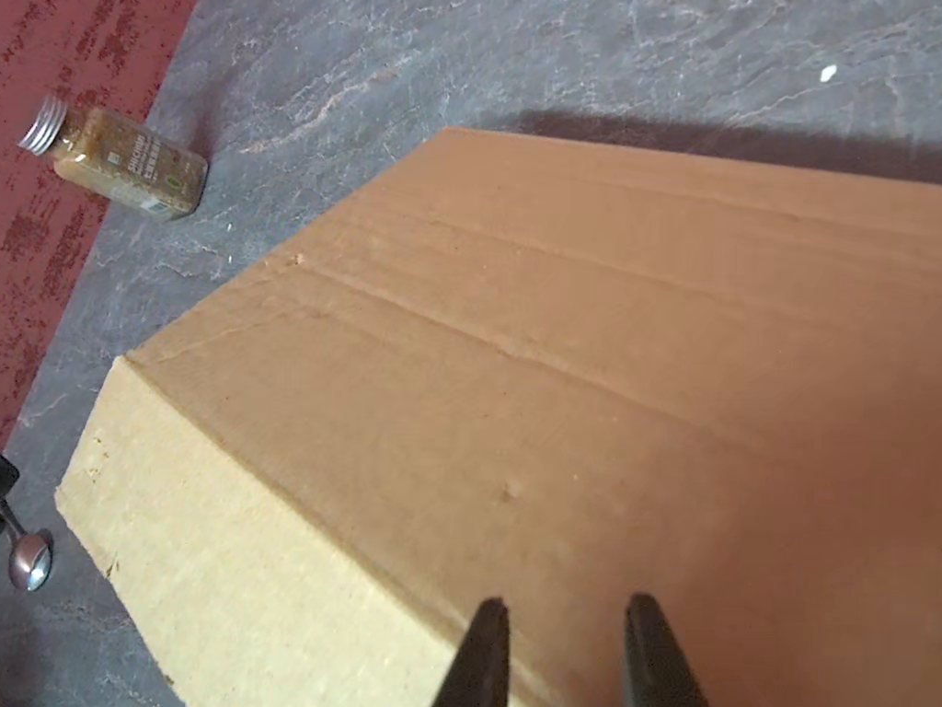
The answer for where the lid is vertically in the image relative to the metal knob is up.
The metal knob is the target; the vertical direction the spice jar needs to travel in the image is down.
